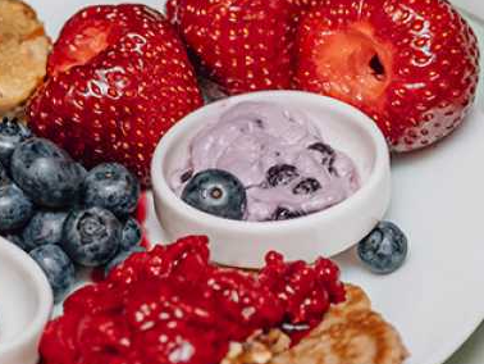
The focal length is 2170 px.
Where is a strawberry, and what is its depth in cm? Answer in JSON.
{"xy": [114, 86], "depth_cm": 62.0}
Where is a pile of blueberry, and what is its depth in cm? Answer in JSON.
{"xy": [51, 203], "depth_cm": 60.7}
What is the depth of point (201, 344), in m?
0.537
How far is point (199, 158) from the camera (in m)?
0.610
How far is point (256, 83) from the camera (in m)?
0.644
